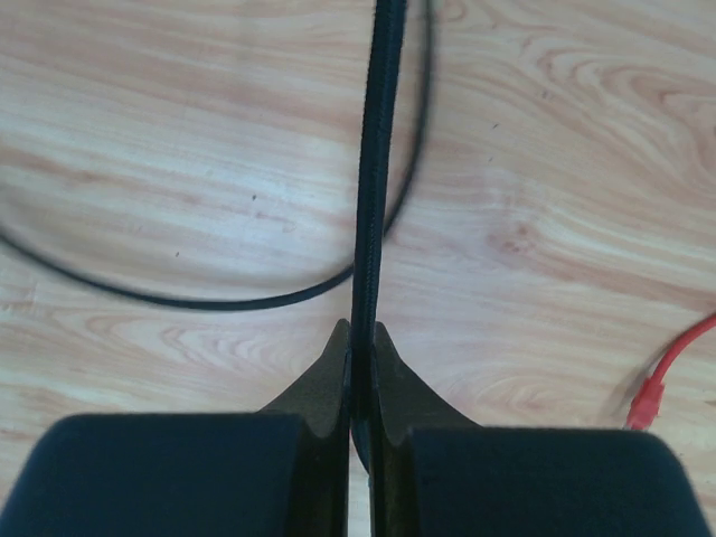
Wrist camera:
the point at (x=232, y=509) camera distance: 1.1 in
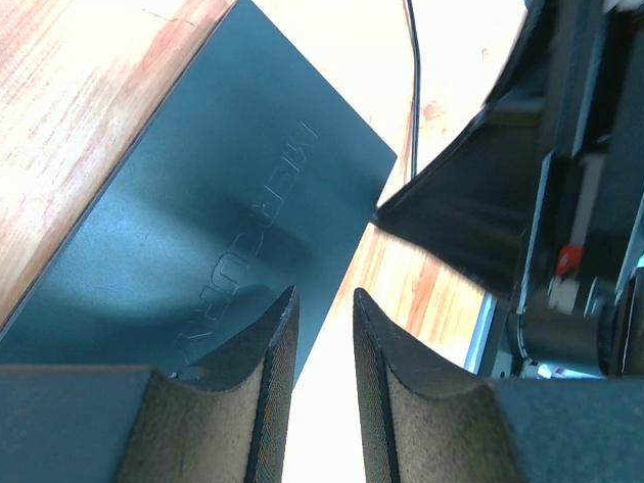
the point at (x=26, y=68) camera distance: 5.1 in
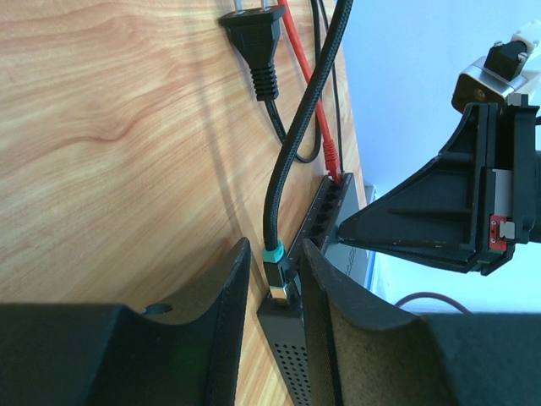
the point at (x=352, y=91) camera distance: 18.2 in
